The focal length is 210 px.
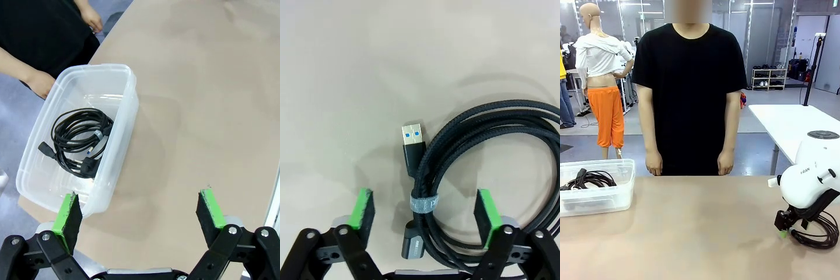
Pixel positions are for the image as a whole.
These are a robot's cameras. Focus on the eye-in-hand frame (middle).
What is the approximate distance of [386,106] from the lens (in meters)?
0.135

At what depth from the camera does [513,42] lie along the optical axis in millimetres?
125

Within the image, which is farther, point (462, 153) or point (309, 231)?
point (462, 153)

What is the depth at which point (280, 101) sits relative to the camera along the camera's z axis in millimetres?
129

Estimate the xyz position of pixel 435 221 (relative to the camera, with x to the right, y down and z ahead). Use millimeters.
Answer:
(12, 62, 154)

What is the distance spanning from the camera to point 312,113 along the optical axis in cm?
13.4

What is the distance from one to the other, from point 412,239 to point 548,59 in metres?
0.169

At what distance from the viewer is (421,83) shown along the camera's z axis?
5.19 inches

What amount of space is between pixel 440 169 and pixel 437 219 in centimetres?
5.2

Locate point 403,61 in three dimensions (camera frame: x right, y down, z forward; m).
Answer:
(-0.010, -0.050, 0.127)

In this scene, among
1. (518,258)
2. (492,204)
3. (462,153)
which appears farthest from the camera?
(462,153)

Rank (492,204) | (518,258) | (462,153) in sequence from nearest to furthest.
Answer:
(518,258) < (492,204) < (462,153)

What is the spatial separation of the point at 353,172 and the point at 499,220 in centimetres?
10.4

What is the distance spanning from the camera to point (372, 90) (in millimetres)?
132

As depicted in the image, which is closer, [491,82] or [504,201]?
[491,82]

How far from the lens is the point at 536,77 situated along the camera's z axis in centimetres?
13.2

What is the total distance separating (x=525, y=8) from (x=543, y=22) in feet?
0.058

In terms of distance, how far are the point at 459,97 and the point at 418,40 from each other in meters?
0.045

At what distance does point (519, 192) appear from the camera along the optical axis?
0.160 metres

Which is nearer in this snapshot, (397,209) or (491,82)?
(491,82)

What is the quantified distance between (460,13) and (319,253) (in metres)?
0.161

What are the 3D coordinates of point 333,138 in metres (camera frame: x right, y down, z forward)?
(-0.061, -0.001, 0.139)

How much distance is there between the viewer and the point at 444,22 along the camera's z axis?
121 mm
